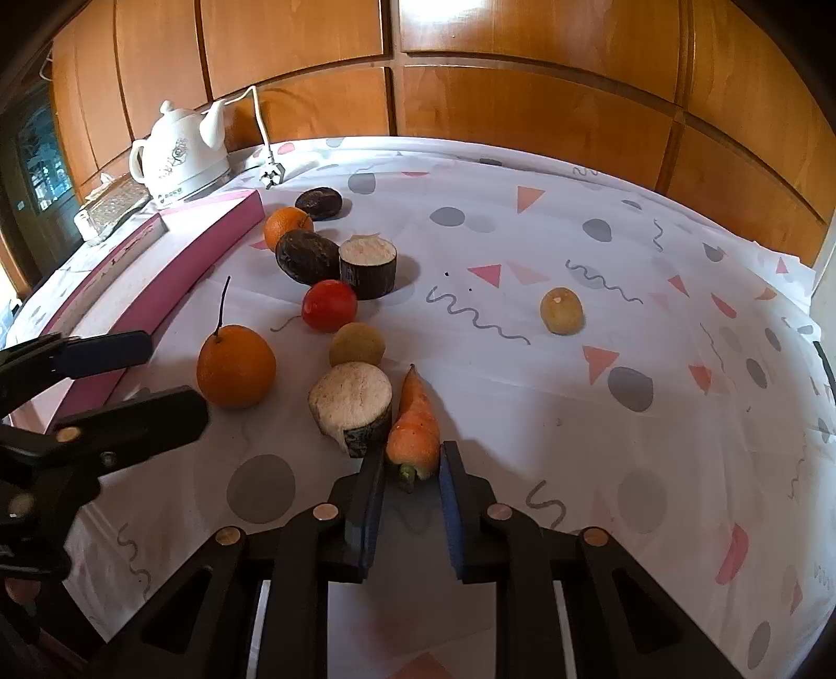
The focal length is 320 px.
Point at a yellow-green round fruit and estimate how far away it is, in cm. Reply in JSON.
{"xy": [356, 345], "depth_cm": 14.4}
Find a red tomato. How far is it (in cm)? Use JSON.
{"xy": [330, 304], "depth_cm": 16.4}
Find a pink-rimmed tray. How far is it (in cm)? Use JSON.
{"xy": [172, 277], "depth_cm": 18.1}
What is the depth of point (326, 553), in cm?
6.7
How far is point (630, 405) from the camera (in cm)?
13.9
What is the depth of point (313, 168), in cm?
38.1
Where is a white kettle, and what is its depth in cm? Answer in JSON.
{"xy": [180, 154], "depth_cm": 31.0}
